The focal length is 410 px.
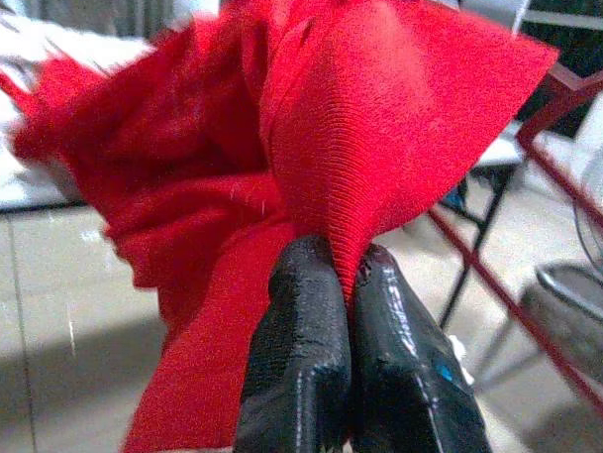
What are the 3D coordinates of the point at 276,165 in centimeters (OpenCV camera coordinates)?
(-0.7, -1.7, 11.4)

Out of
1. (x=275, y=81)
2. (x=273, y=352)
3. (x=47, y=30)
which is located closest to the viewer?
(x=273, y=352)

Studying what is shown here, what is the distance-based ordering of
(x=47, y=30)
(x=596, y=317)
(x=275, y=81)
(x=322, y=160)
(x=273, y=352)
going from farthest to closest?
(x=596, y=317), (x=47, y=30), (x=275, y=81), (x=322, y=160), (x=273, y=352)

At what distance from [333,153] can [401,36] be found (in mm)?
53

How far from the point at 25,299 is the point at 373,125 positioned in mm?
1353

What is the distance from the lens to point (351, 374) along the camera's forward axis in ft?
0.207

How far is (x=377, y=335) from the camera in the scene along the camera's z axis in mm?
63

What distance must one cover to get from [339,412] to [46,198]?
41.1 centimetres

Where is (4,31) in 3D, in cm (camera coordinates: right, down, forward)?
(-44.5, -29.3, 59.8)

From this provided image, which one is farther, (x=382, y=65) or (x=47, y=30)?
(x=47, y=30)

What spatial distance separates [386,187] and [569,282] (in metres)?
1.154

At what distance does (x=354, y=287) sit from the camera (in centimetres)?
7.2

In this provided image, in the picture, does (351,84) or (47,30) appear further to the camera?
(47,30)

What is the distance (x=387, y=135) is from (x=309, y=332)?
0.050 metres

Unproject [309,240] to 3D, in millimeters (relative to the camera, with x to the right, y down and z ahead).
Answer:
(2, 3, 78)

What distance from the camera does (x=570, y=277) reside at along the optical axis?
3.395 ft

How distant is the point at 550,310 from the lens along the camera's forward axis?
958 millimetres

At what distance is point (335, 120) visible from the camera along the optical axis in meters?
0.088

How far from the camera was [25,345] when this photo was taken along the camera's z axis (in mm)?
1028

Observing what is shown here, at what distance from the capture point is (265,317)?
6.7cm

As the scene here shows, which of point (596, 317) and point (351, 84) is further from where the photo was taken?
point (596, 317)

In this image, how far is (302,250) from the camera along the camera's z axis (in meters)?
0.075

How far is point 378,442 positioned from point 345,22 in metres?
0.101
